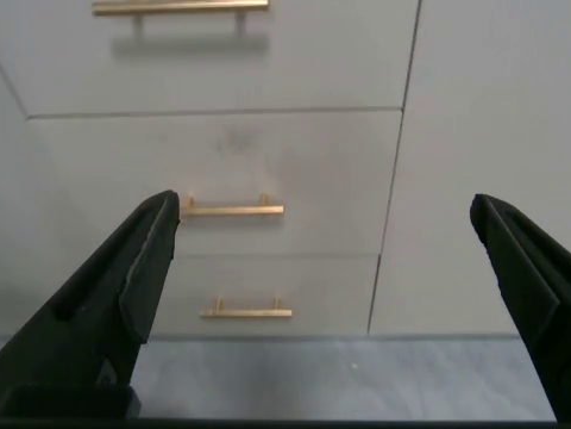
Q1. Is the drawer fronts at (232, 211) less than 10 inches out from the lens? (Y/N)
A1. N

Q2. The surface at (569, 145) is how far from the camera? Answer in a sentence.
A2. The z-distance from the camera to the surface at (569, 145) is 16 inches.

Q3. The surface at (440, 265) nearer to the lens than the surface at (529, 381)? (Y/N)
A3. Y

